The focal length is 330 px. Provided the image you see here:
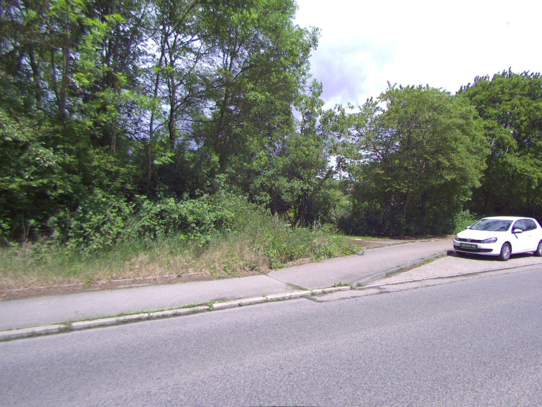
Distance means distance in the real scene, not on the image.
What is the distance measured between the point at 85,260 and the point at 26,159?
8.28 feet

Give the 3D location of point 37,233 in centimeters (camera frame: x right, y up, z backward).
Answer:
(-549, -69, -810)

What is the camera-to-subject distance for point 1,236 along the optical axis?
7.53m

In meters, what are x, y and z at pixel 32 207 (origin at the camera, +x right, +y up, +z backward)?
(-5.69, -0.09, -8.23)

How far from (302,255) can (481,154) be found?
71.9 feet

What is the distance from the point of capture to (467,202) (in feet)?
105

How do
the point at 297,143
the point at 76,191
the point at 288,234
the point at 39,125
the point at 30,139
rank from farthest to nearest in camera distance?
the point at 297,143 > the point at 288,234 > the point at 76,191 > the point at 30,139 > the point at 39,125

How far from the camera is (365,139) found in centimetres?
2382

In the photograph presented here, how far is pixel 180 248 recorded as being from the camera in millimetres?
8593

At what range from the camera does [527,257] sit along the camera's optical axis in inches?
446

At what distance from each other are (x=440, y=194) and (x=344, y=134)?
461 inches

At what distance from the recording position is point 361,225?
84.0 ft

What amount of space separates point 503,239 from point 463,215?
850 inches

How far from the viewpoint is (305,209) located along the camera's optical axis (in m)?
24.8

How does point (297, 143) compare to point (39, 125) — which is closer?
point (39, 125)

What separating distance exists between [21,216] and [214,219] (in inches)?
179

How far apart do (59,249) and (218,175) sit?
6.11m

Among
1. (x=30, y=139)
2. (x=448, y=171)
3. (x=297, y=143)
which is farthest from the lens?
(x=448, y=171)

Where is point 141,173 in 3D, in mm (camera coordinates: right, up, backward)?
(-3861, 869, -10131)

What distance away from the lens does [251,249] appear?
8.96m

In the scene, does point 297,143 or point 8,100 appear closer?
point 8,100

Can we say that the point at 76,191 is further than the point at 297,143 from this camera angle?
No

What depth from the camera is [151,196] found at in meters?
9.68
